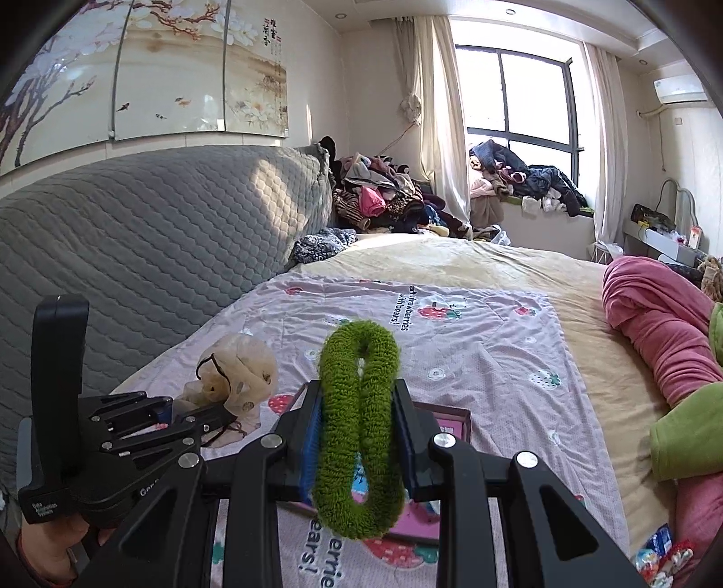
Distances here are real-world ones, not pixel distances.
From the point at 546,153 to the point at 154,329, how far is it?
148.30 inches

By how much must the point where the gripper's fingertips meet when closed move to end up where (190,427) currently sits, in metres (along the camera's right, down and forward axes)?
(-0.106, 0.032, 0.010)

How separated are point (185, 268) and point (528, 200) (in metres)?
2.740

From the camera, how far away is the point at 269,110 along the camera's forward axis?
1257 millimetres

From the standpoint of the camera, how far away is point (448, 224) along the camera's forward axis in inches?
78.85

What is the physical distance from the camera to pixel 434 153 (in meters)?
2.089

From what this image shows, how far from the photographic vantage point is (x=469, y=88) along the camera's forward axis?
2218mm

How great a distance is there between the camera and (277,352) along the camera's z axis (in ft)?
2.070

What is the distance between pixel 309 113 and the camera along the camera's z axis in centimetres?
168.8

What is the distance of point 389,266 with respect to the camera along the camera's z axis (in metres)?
1.124

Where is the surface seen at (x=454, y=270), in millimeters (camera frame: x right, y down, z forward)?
(384, -184, 1057)

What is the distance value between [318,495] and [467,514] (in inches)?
2.31

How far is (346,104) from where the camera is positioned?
2.196 m

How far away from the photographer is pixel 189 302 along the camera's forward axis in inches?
30.07

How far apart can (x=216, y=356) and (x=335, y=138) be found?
99.18 inches

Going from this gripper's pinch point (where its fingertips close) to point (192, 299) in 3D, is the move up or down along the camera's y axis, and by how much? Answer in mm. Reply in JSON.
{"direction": "up", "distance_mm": 91}

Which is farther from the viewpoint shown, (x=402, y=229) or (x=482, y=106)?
(x=482, y=106)

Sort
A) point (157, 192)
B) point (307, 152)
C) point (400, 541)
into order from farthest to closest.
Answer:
point (307, 152) > point (157, 192) > point (400, 541)

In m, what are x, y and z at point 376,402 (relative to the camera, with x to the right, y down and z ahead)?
(0.006, 0.032, 0.100)

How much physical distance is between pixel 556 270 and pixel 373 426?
1.335 metres

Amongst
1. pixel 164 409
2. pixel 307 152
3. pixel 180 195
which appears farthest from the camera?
pixel 307 152

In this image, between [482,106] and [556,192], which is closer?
[556,192]

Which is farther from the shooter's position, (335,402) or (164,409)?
(164,409)

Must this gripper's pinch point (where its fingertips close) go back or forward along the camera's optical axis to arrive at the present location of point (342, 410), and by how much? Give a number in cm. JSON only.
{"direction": "back", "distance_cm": 3.1}

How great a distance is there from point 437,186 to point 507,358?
206.4 cm

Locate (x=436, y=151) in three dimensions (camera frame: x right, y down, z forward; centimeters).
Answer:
(68.5, -145.3, 206.7)

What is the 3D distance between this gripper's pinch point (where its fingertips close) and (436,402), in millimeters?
383
